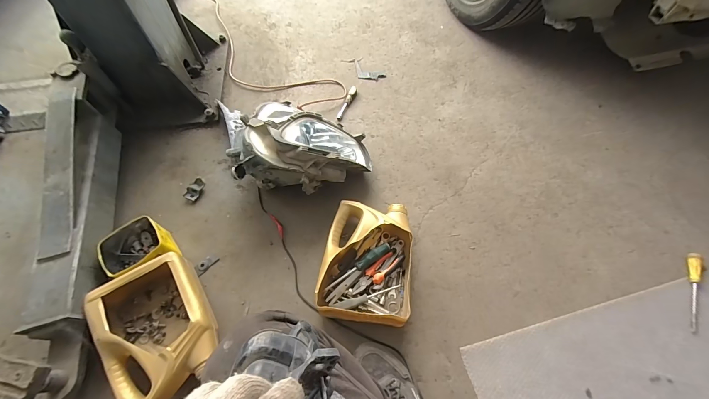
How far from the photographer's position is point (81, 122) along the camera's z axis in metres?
0.828

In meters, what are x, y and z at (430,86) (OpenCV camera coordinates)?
(0.282, -0.418, 1.108)

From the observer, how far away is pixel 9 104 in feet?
3.541

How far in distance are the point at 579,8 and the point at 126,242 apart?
1.515m

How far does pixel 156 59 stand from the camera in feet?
3.061

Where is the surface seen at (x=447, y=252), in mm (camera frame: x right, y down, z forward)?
(243, 139, 780)

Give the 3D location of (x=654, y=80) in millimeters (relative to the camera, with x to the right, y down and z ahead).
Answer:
(1063, -422, 1058)

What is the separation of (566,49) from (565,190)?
24.83 inches

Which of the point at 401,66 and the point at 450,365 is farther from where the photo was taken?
the point at 401,66

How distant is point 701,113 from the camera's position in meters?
0.985

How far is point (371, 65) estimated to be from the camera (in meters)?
1.180

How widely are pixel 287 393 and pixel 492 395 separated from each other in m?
0.606

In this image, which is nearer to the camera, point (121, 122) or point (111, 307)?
point (111, 307)

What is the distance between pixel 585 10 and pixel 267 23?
122.4 centimetres

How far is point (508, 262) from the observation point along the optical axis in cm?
76.5

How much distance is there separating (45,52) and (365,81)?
137.7cm

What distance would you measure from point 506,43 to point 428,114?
0.537m

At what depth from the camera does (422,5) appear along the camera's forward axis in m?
1.402

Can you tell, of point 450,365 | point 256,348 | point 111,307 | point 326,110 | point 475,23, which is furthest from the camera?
point 475,23

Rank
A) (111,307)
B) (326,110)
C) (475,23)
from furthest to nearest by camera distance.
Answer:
(475,23), (326,110), (111,307)

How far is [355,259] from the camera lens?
30.01 inches

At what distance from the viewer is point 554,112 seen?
3.358 feet

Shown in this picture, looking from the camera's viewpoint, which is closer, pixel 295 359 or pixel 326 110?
pixel 295 359
